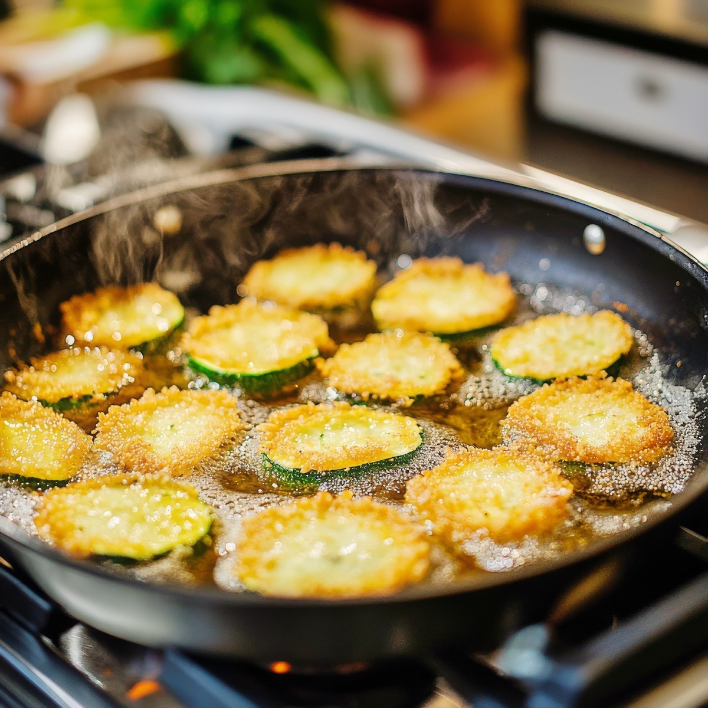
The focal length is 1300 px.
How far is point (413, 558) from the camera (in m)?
0.400
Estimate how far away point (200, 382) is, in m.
0.513
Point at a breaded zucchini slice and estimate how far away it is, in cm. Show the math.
Pixel: (330, 549)
Edge pixels: (236, 549), (429, 548)
Apparent size = √((429 − 236)² + (549 − 548)²) = 193 px
Physical size ≈ 6.0 cm
Distance = focal length × physical size ÷ apparent size = 1300 × 6.0 ÷ 193 = 40.4 cm
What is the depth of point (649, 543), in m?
0.365
